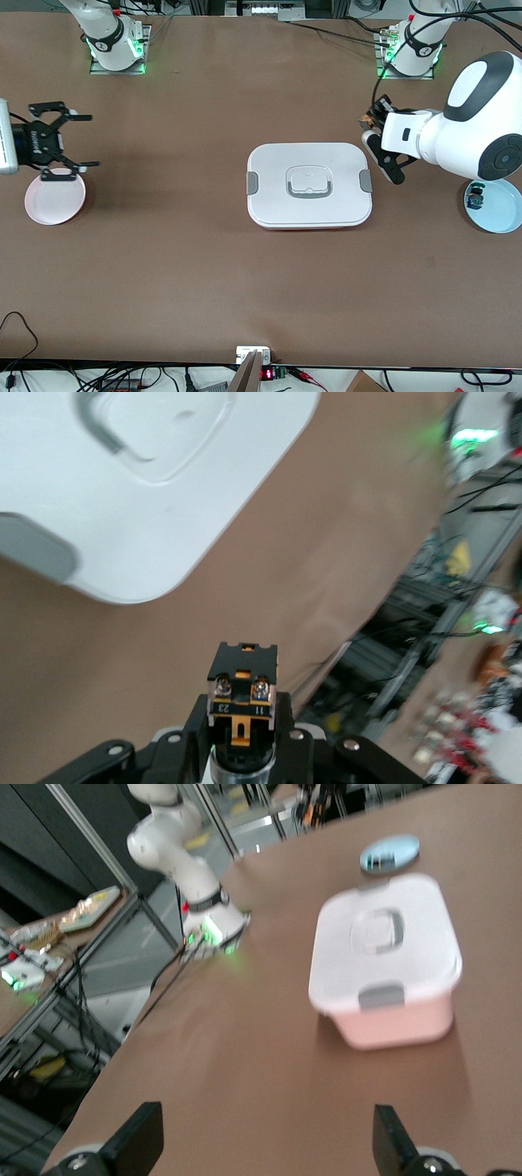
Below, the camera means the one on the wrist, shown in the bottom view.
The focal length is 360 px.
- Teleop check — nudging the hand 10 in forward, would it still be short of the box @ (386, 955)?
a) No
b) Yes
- b
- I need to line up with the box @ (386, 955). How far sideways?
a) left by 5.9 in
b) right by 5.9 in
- b
